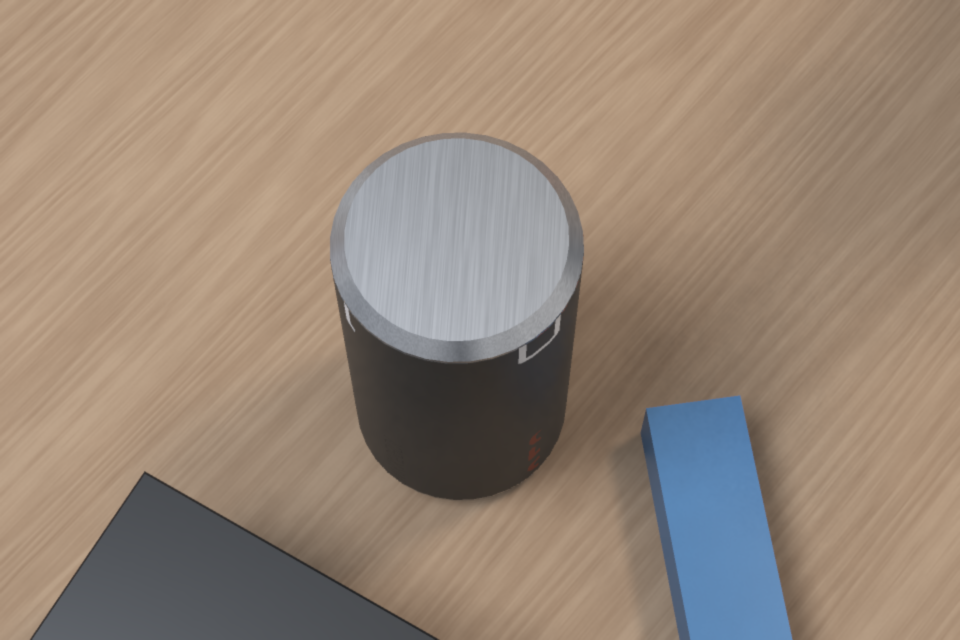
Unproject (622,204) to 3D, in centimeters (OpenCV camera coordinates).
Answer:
(4.7, -3.8, 62.0)

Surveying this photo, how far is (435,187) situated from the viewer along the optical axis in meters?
0.485

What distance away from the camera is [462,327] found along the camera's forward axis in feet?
1.541

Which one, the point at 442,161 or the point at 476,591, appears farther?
the point at 476,591

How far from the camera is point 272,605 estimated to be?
489mm

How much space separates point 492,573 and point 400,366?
4.42 inches

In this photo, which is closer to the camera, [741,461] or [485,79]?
[741,461]

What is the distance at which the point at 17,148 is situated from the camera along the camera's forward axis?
62.9 cm

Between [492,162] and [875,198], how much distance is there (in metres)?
0.184

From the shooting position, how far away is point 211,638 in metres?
0.486

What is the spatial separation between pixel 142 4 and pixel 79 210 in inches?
3.22

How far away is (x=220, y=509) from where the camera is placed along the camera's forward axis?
57.8 centimetres

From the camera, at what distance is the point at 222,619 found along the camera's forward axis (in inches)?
19.20

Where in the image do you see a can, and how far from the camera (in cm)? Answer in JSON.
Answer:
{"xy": [458, 310], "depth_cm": 47.2}

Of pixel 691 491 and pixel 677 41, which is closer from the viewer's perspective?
pixel 691 491

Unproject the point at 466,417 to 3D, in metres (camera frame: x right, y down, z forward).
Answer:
(-0.004, 0.027, 0.507)

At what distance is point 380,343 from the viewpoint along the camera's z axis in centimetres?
47.5

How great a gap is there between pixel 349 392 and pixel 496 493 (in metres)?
0.059
